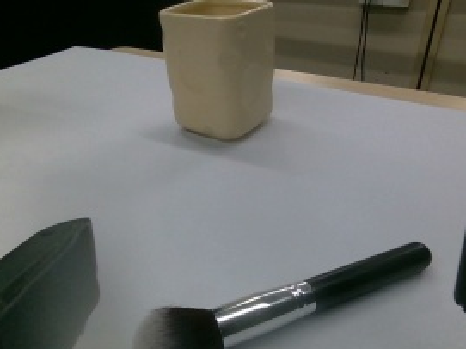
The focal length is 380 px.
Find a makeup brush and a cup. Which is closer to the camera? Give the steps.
Makeup brush: pixel (184, 336), depth ≈ 16.1 cm
Cup: pixel (219, 30), depth ≈ 28.7 cm
Comparison: 16.1 < 28.7
Closer: makeup brush
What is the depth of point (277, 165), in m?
0.316
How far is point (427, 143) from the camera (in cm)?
33.6
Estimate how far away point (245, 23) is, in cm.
29.4
